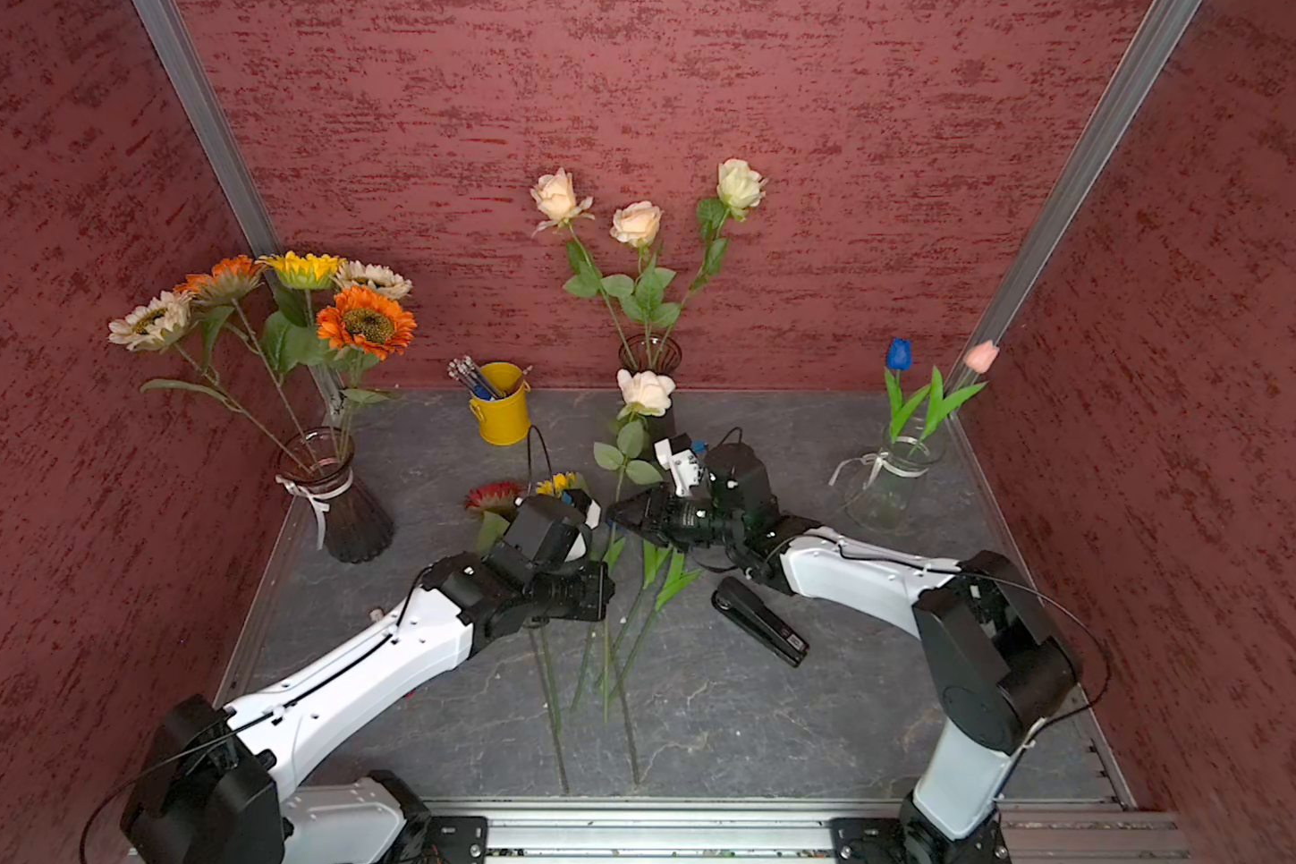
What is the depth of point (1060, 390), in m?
0.985
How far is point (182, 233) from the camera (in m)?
0.837
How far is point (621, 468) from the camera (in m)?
0.883
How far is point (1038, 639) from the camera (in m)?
0.501
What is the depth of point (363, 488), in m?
0.940
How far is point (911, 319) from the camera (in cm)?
114.7
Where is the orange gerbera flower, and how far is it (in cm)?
(232, 278), 74.6 cm
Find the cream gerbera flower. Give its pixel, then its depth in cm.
(353, 273), 80.0 cm
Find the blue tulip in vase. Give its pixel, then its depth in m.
(899, 351), 0.890 m
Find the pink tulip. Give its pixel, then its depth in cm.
(944, 401), 91.9 cm
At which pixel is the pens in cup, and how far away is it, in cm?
(463, 368), 102.4 cm
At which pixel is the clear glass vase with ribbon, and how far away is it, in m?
(893, 476), 0.958 m
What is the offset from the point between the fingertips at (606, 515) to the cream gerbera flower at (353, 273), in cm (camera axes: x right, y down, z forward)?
-31.2, -30.5, -6.3
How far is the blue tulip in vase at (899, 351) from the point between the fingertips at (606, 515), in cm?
46.0
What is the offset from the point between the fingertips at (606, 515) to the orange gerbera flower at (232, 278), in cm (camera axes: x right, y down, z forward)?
-43.0, -28.4, -11.7
